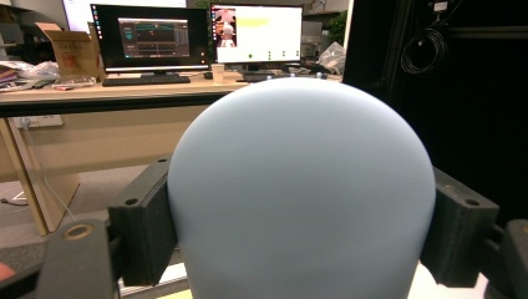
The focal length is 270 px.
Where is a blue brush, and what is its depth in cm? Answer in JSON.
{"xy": [301, 192], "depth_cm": 6.6}
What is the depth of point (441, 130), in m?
1.09
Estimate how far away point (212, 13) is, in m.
1.60
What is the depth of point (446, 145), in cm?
107.7
